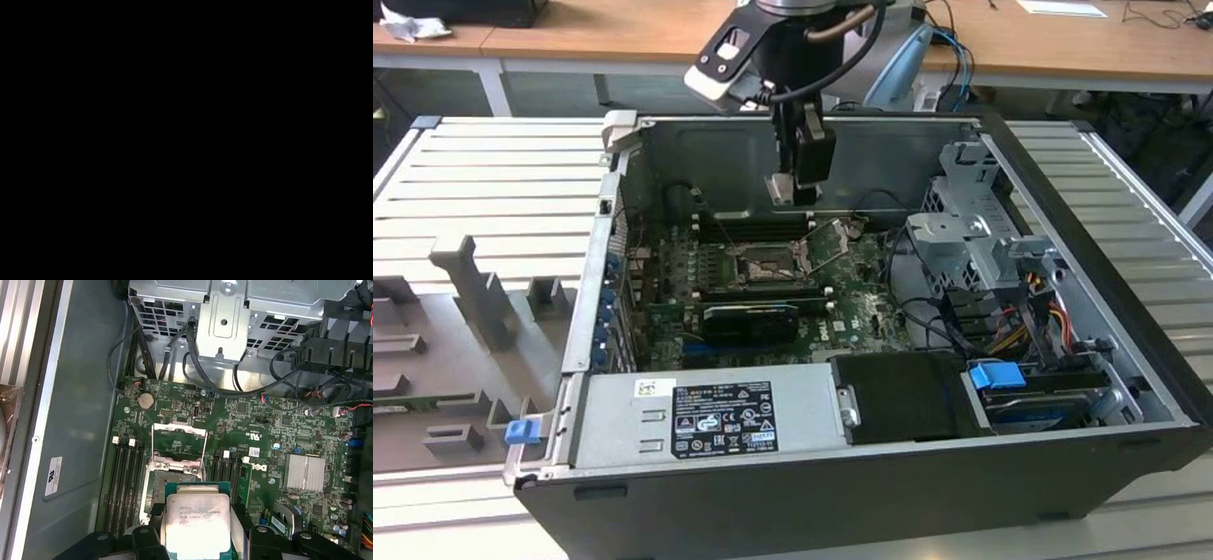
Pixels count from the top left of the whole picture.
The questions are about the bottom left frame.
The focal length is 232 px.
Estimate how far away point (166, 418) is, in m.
0.298
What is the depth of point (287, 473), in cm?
28.4
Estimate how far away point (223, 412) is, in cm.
29.7
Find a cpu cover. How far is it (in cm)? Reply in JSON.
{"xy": [179, 439], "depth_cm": 29.5}
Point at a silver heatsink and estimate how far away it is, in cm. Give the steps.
Location: (306, 473)
Edges: (285, 471), (324, 476)
Apparent size = √((324 - 285)² + (476 - 471)²) = 39 px
Real size ≈ 4.7 cm
Distance from the camera = focal length × real size / apparent size = 232 × 4.7 / 39 = 28.0 cm
